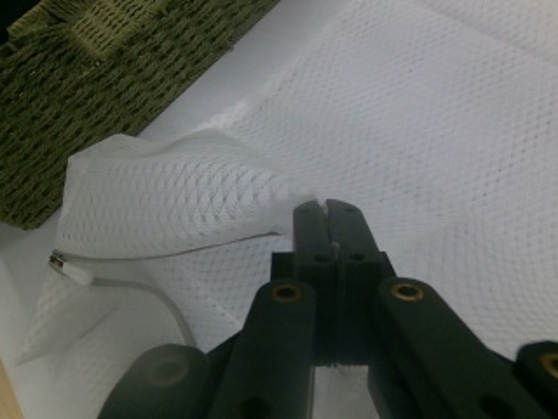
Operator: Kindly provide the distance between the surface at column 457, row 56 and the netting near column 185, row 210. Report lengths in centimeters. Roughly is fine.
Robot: Looks like 24 cm.
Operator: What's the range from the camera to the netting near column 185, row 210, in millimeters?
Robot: It's roughly 164 mm from the lens.
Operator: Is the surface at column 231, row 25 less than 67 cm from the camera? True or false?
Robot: true
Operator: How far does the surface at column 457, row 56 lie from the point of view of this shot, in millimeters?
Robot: Around 276 mm.
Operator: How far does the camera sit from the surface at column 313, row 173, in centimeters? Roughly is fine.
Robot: It's about 28 cm away.
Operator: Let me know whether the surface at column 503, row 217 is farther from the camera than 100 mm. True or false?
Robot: true
